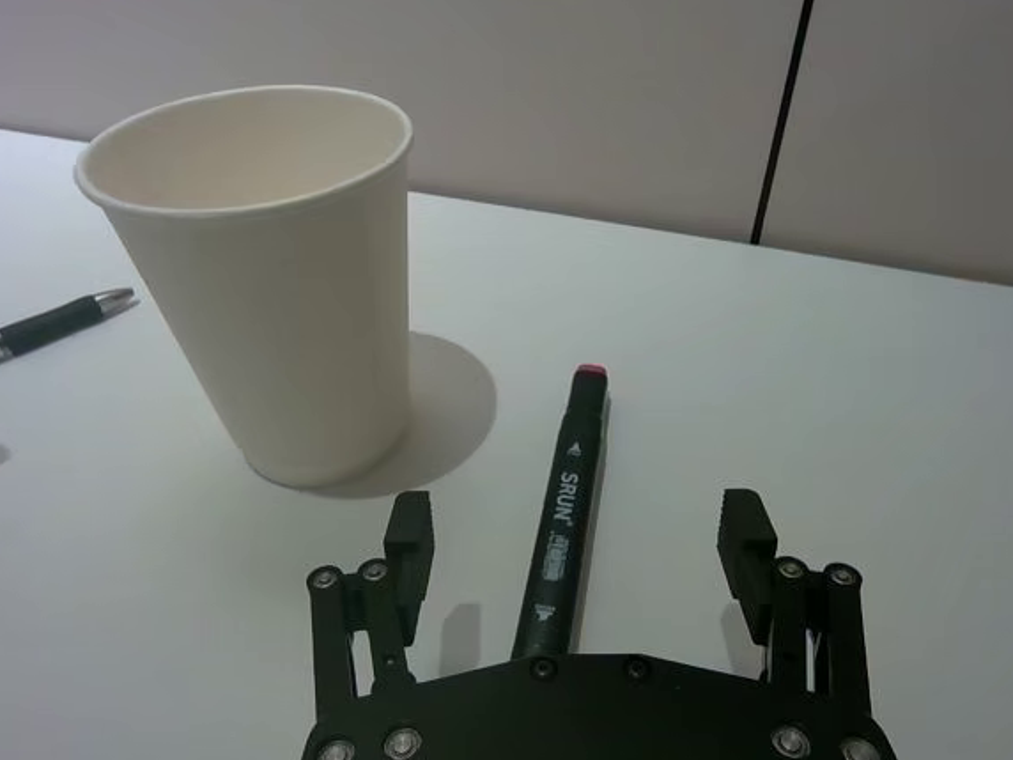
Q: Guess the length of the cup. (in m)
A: Best guess, 0.125 m.
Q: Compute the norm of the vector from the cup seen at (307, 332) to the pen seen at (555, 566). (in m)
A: I'd say 0.097 m.
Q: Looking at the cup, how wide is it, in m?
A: Looks like 0.079 m.
